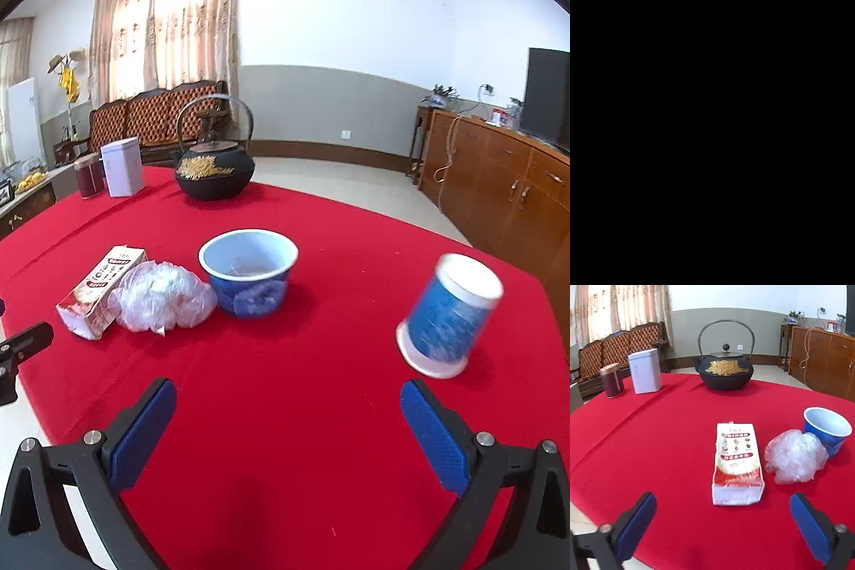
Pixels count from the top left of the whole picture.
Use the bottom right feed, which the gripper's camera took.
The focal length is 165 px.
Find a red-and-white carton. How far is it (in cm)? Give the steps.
Location: (737, 463)
Endpoints: (715, 463), (760, 463)
Apparent span = 760 - 715 = 45 px
Actual span ≈ 4.9 cm
Distance from the camera = focal length * actual span / apparent span = 165 * 4.9 / 45 = 18.0 cm
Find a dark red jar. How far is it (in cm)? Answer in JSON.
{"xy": [611, 380], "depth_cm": 40.0}
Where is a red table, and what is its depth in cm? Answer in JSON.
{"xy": [662, 449], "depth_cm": 24.1}
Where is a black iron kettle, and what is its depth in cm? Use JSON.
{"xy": [725, 369], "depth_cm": 35.5}
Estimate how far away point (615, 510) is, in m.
0.160
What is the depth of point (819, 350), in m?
1.332
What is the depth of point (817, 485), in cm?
18.4
